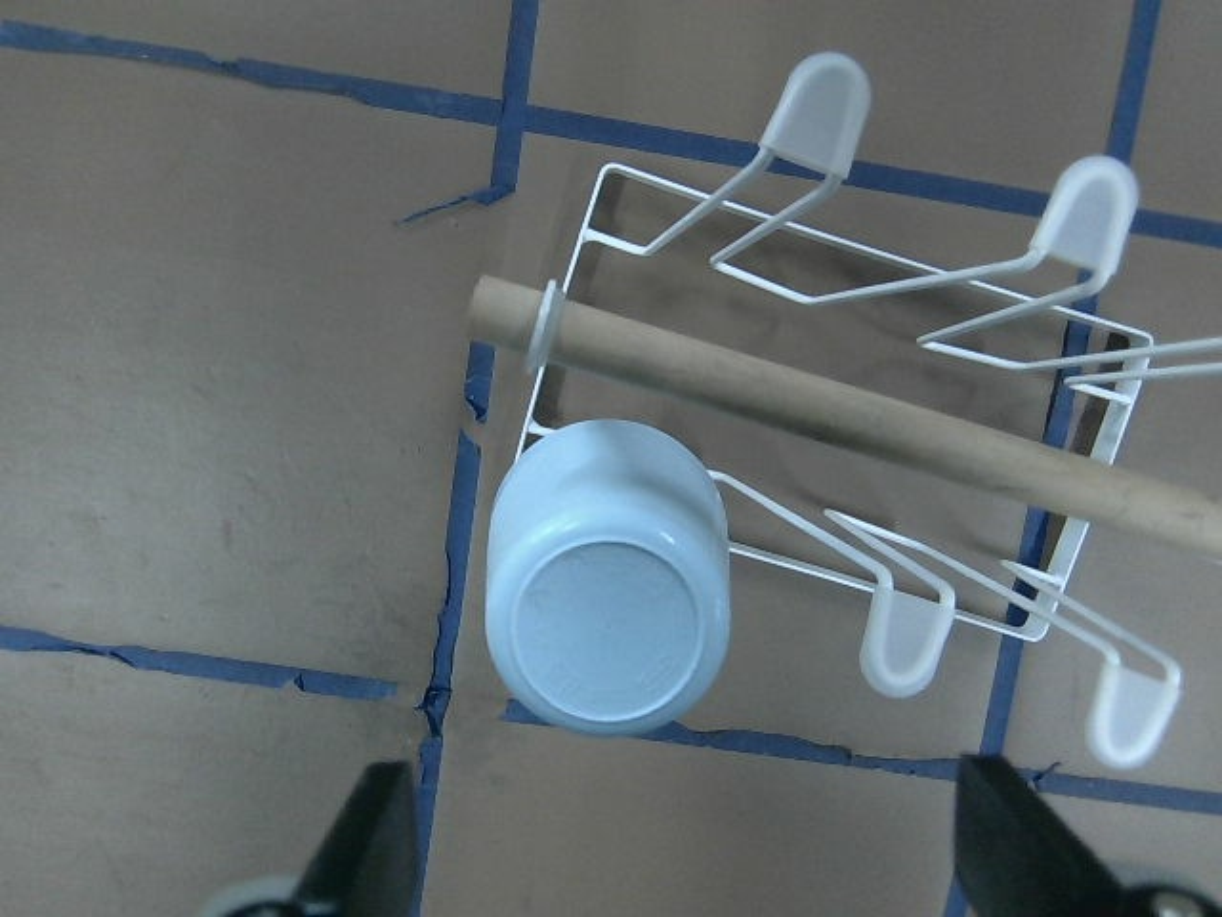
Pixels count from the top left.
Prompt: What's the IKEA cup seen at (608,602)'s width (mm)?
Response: 57 millimeters

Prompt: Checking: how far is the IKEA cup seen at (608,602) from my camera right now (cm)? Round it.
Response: 20 centimeters

